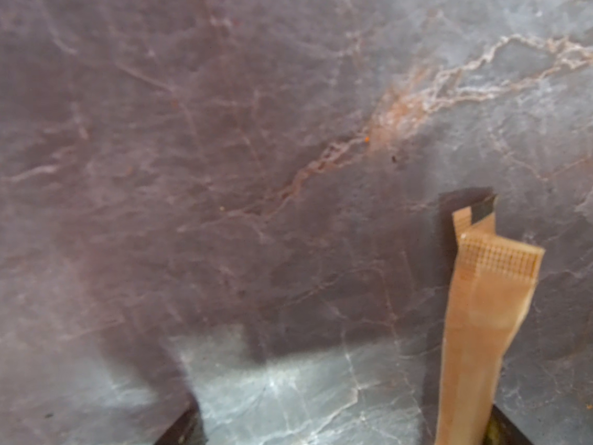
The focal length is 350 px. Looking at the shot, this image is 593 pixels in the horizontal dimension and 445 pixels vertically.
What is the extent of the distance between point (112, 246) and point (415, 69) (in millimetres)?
74

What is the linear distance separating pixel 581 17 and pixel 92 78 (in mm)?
104

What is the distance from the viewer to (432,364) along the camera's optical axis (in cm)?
10.3

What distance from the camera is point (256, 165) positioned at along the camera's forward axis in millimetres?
78

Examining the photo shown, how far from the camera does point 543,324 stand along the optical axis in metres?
0.10

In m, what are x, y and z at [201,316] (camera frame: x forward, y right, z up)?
(0.089, -0.022, -0.021)

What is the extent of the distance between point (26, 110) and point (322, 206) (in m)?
0.06

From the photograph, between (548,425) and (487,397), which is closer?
(487,397)

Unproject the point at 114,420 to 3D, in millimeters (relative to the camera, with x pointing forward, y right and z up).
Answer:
(96, -45, -47)

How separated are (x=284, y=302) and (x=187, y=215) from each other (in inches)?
1.19

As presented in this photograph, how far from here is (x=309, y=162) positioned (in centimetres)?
7.9

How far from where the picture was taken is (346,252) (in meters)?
0.09

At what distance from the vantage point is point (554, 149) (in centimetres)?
8.4

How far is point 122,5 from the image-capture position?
6.6 cm

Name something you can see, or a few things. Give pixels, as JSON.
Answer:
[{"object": "straw", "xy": [484, 338]}]

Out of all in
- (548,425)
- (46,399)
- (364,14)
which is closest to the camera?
(364,14)

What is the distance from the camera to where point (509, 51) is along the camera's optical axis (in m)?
0.07

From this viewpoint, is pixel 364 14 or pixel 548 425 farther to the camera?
pixel 548 425
